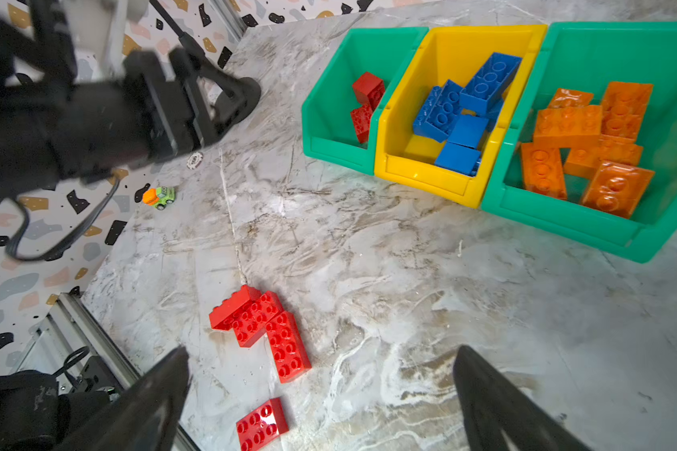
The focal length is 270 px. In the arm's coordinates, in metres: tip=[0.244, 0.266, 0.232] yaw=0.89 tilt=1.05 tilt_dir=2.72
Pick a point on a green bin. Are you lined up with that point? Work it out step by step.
Green bin: at (590, 55)
Going straight down, the gripper lands at: (411, 374)
Error right in the image ≈ 0.218 m
Error up in the image ≈ 0.252 m
Image right, in the arm's axes = (cos(yaw), sin(yaw)) = (cos(0.89), sin(0.89)) = (0.629, 0.777)
Image up, in the arm's axes = (-sin(yaw), cos(yaw)) = (-0.777, 0.629)
Move = error right × image right + error up × image up = 0.218 × (0.629, 0.777) + 0.252 × (-0.777, 0.629) = (-0.059, 0.328) m
Goal = tip + move = (0.244, 0.266) + (-0.059, 0.328) = (0.185, 0.594) m
Length of the move = √((-0.059)² + 0.328²) = 0.333 m
Lined up (within 0.02 m)? 0.333 ≥ 0.02, so no
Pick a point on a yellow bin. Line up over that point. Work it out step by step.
Yellow bin: at (454, 50)
Going straight down, the gripper lands at: (411, 374)
Error right in the image ≈ 0.110 m
Error up in the image ≈ 0.322 m
Image right, in the arm's axes = (cos(yaw), sin(yaw)) = (cos(0.89), sin(0.89)) = (0.629, 0.777)
Image up, in the arm's axes = (-sin(yaw), cos(yaw)) = (-0.777, 0.629)
Move = error right × image right + error up × image up = 0.110 × (0.629, 0.777) + 0.322 × (-0.777, 0.629) = (-0.181, 0.288) m
Goal = tip + move = (0.244, 0.266) + (-0.181, 0.288) = (0.063, 0.554) m
Length of the move = √((-0.181)² + 0.288²) = 0.340 m
Lined up before the move (within 0.02 m)? 0.340 ≥ 0.02, so no
